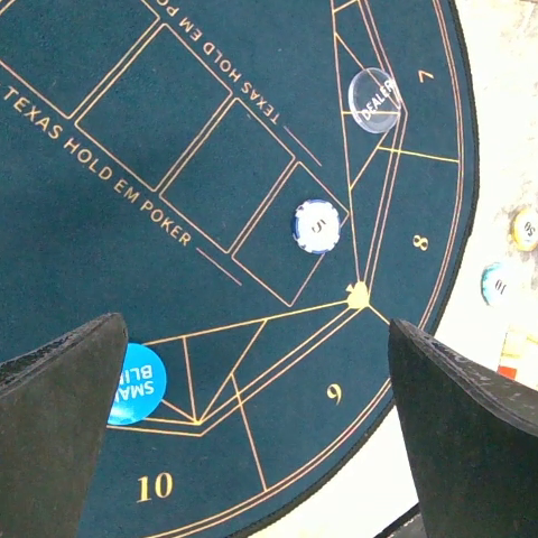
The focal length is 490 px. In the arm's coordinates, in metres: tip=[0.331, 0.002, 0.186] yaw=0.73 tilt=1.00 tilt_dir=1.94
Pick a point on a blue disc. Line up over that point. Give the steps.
Blue disc: pixel (141, 387)
Where the gripper would land: (133, 303)
Gap right in the picture ≈ 0.004 m
Gap up in the picture ≈ -0.052 m
Picture right, in the arm's axes = (cos(yaw), sin(yaw)) = (cos(0.73), sin(0.73)) = (0.745, 0.667)
Picture up, in the arm's axes = (-sin(yaw), cos(yaw)) = (-0.667, 0.745)
Move = gap right × picture right + gap up × picture up = 0.004 × (0.745, 0.667) + (-0.052) × (-0.667, 0.745) = (0.038, -0.036) m
Goal = tip + move = (0.331, 0.002) + (0.038, -0.036) = (0.369, -0.034) m
Distance to move = √(0.038² + (-0.036)²) = 0.052 m
Lined up already (within 0.02 m)? 0.052 ≥ 0.02, so no
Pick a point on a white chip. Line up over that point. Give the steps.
White chip: pixel (316, 226)
Where the gripper would land: (133, 303)
Gap right in the picture ≈ 0.130 m
Gap up in the picture ≈ 0.054 m
Picture right, in the arm's axes = (cos(yaw), sin(yaw)) = (cos(0.73), sin(0.73)) = (0.745, 0.667)
Picture up, in the arm's axes = (-sin(yaw), cos(yaw)) = (-0.667, 0.745)
Move = gap right × picture right + gap up × picture up = 0.130 × (0.745, 0.667) + 0.054 × (-0.667, 0.745) = (0.061, 0.127) m
Goal = tip + move = (0.331, 0.002) + (0.061, 0.127) = (0.392, 0.129) m
Distance to move = √(0.061² + 0.127²) = 0.141 m
Lined up already (within 0.02 m)? 0.141 ≥ 0.02, so no
